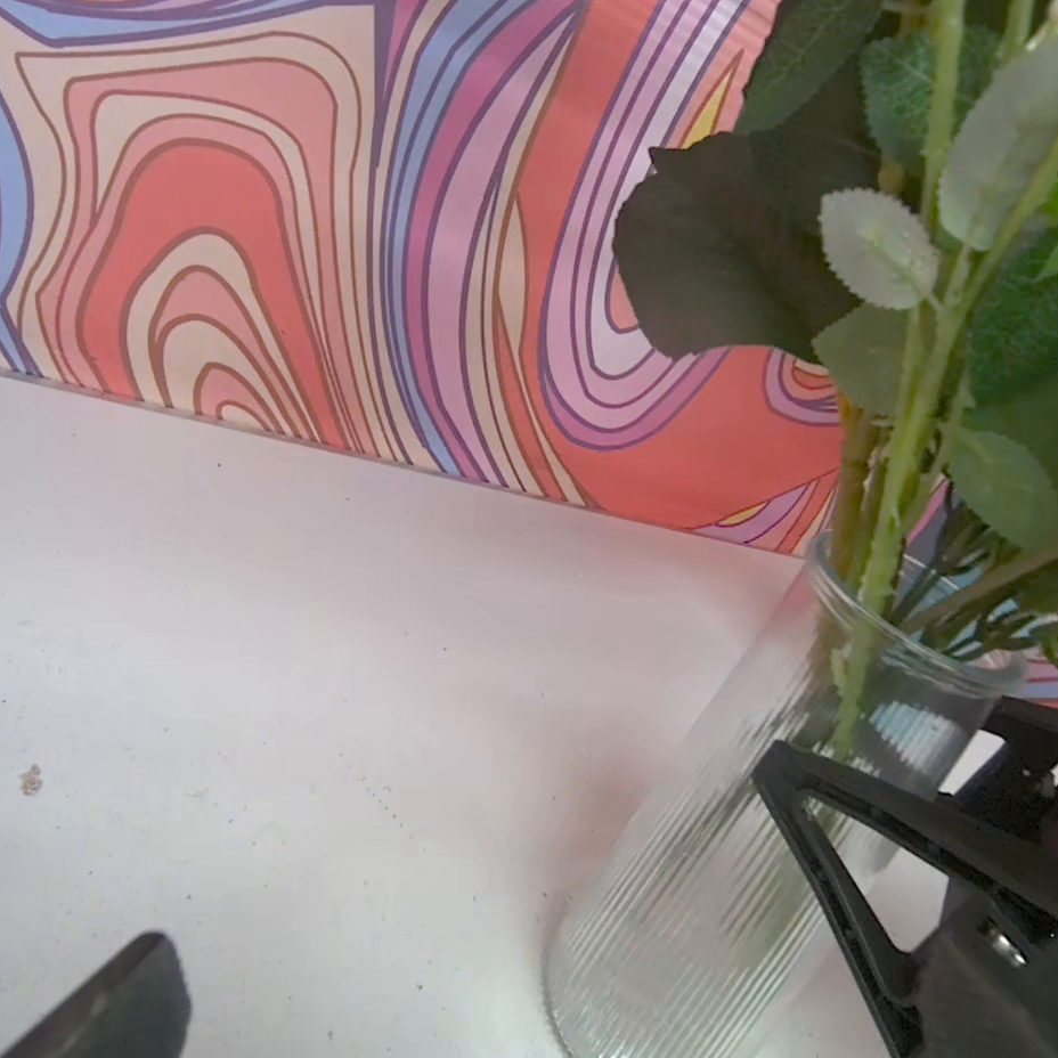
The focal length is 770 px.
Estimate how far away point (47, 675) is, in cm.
31.7
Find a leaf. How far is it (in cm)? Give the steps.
Position in the image: (1014, 125)
Opposite edges: (975, 104), (1048, 150)
Apparent size = √((1048 - 975)² + (150 - 104)²) = 86 px
True size ≈ 1.7 cm
Depth = focal length × true size / apparent size = 770 × 1.7 / 86 = 15.2 cm
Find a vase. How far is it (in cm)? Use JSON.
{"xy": [686, 943], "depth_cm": 25.8}
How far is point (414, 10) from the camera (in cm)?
45.2
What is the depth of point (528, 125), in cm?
50.4
